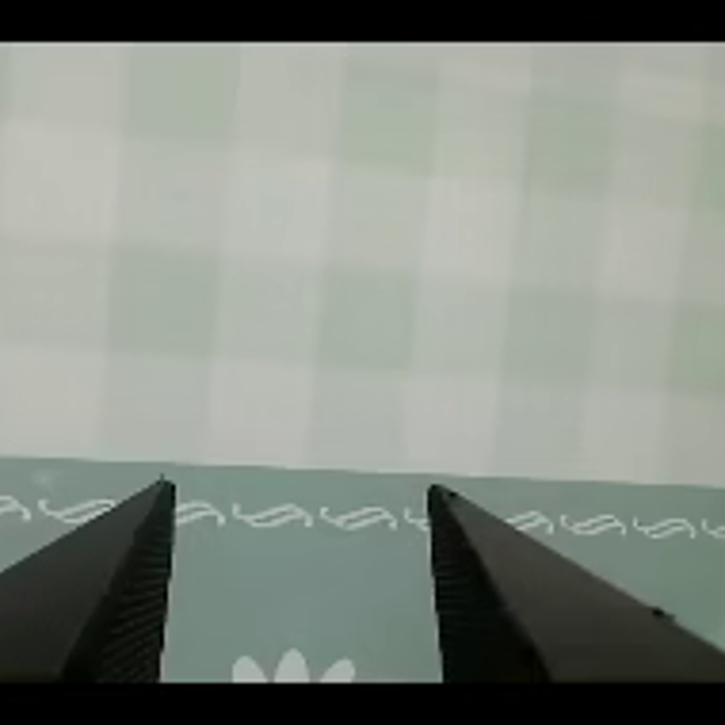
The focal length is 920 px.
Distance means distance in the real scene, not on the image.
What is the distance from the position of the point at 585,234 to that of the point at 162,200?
16.9 centimetres

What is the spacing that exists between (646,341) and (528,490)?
0.080 meters

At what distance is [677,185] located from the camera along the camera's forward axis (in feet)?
1.269

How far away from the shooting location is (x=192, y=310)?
1.078ft

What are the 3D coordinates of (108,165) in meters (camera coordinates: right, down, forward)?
(-0.088, -0.069, 0.317)

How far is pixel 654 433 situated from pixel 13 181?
271 mm

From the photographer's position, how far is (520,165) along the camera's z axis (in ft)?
1.196

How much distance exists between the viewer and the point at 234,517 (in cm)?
33.8

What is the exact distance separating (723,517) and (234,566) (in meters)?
0.214

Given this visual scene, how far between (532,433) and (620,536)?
61 millimetres

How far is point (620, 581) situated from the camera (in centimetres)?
39.0

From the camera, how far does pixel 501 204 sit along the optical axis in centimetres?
36.3

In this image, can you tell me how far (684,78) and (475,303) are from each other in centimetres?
13.1

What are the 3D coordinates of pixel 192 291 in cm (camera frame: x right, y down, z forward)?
(-6.1, -2.5, 32.8)

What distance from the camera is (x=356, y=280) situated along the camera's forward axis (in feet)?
1.138

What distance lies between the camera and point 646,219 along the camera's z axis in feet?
1.257

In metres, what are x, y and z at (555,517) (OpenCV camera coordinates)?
(0.079, 0.063, 0.379)

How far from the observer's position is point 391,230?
1.148ft
